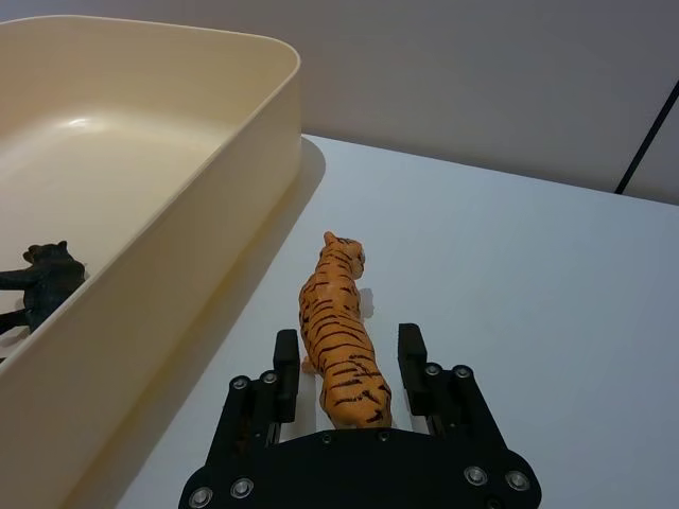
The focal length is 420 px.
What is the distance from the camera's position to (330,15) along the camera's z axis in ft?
0.89

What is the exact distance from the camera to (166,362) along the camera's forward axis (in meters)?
0.20

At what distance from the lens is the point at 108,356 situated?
0.15 meters

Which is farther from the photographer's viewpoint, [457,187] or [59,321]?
[457,187]

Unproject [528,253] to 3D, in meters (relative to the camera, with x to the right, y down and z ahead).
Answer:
(0.113, -0.001, 0.246)

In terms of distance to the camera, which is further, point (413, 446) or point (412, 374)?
point (412, 374)

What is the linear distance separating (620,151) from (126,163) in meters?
0.34

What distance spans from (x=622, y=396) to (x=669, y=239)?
4.74 inches

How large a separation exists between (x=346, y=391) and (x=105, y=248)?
18.5 cm

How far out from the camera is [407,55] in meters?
0.27

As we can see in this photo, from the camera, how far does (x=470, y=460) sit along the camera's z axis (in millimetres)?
105

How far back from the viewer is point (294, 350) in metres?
0.17

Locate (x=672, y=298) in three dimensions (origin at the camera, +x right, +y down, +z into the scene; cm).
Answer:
(17.9, 2.3, 22.2)

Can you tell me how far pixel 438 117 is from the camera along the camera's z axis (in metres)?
0.30

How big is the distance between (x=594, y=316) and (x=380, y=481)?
0.559 feet

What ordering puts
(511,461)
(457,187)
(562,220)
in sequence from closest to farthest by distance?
(511,461) → (562,220) → (457,187)

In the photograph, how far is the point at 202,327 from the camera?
211mm

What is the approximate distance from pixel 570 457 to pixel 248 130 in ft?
0.65

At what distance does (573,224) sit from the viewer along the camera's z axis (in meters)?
0.26

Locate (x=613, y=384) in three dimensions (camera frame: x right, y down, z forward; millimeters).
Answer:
(127, 59, 190)

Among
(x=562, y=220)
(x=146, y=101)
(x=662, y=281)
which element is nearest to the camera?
(x=662, y=281)

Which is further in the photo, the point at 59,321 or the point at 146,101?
the point at 146,101

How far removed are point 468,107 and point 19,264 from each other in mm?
299
